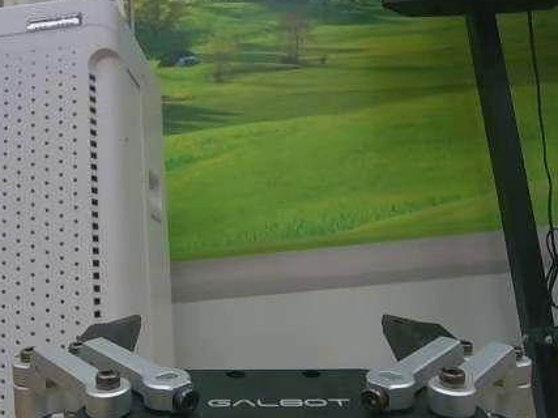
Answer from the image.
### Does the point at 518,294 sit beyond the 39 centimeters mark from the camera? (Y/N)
Y

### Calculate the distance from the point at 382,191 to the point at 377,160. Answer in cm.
Looks like 7 centimeters.

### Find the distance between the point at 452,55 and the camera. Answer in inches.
Depth: 45 inches.

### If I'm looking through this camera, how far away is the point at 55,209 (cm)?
About 57 centimeters.

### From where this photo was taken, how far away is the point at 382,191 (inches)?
Looks like 43 inches.

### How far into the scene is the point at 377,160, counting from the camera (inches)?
It's 44 inches away.

